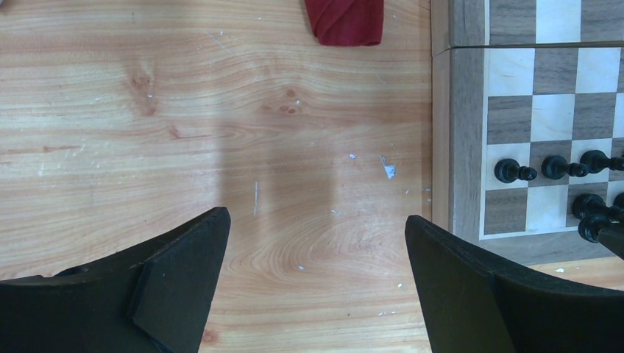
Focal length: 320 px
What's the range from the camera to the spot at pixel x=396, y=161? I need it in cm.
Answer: 22.2
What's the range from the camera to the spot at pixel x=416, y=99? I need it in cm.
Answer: 21.8
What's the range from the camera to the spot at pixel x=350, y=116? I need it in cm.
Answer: 21.4
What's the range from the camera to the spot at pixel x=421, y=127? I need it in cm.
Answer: 22.1
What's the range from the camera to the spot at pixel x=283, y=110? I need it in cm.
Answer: 20.8
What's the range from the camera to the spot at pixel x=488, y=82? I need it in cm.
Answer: 19.4
